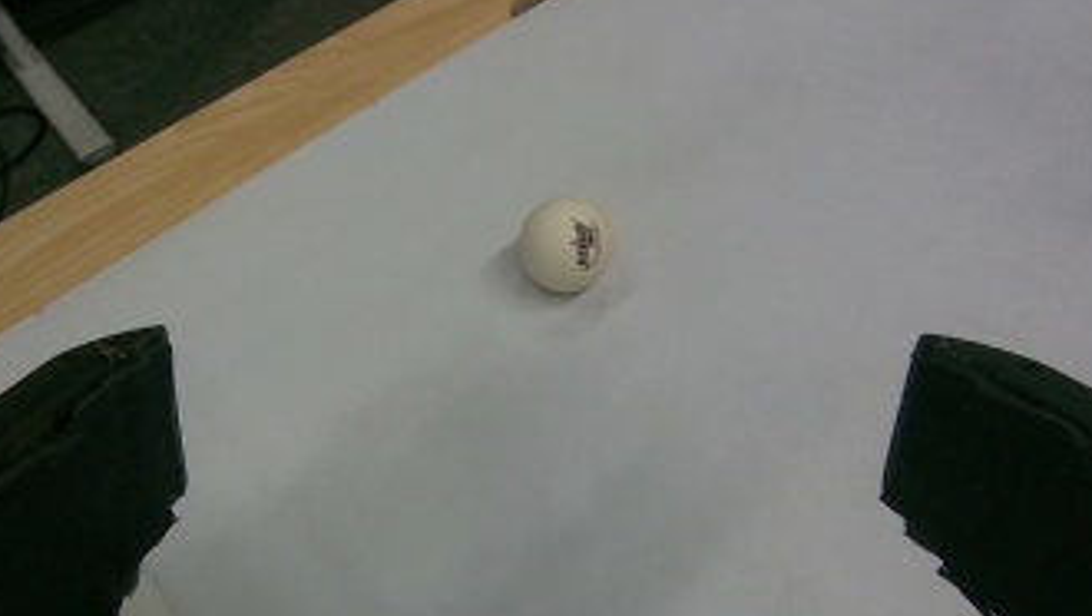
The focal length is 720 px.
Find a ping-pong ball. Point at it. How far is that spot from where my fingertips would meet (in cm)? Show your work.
Where the fingertips would meet: at (527, 379), depth ≈ 11.4 cm
Ping-pong ball: at (567, 233), depth ≈ 28.8 cm
Ahead = object depth - fingertip depth = 28.8 - 11.4 = 17.4 cm
Right of the fingertips ≈ 3.1 cm
Down from the fingertips ≈ -4.7 cm
Distance = sqrt(ahead^2 + right^2 + down^2) = sqrt(17.4^2 + 3.1^2 + (-4.7)^2) = 18.3 cm
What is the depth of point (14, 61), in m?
1.472
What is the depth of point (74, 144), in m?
1.346
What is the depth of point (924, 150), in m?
0.350
